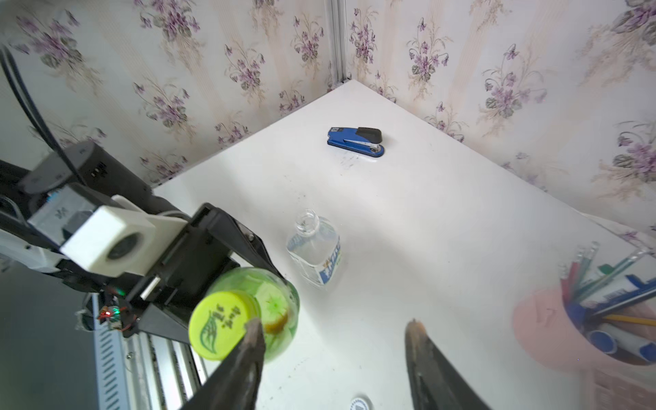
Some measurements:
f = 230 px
How far into the scene is the pink pen cup at pixel (567, 329), counting from the camera in cm? Number only. -> 28.6
Please say whether the pink pen cup at pixel (567, 329) lies to the right of the robot's hand. (yes/no) -> Yes.
